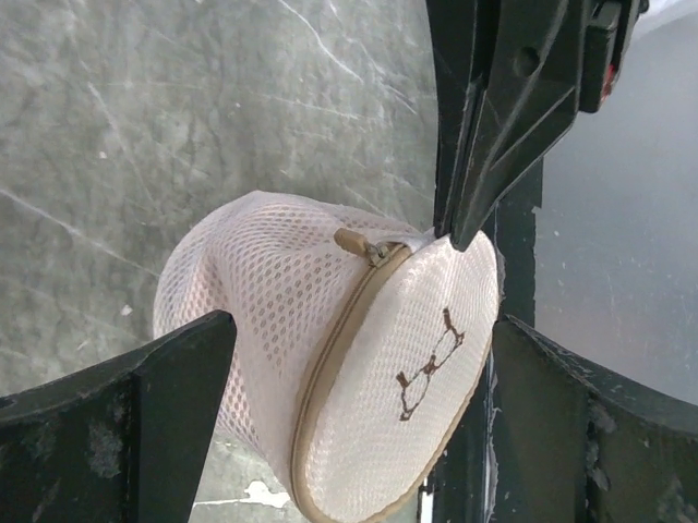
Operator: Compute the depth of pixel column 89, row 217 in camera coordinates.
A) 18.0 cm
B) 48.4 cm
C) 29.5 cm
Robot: C) 29.5 cm
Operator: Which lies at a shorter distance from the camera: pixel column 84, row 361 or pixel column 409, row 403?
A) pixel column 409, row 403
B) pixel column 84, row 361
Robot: A) pixel column 409, row 403
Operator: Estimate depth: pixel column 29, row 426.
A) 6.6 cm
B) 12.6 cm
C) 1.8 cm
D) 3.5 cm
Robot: A) 6.6 cm
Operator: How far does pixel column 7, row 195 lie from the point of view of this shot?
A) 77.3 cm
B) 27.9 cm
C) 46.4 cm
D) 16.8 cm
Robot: B) 27.9 cm
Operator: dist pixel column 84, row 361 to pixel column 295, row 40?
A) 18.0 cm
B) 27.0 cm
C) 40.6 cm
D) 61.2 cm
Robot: B) 27.0 cm
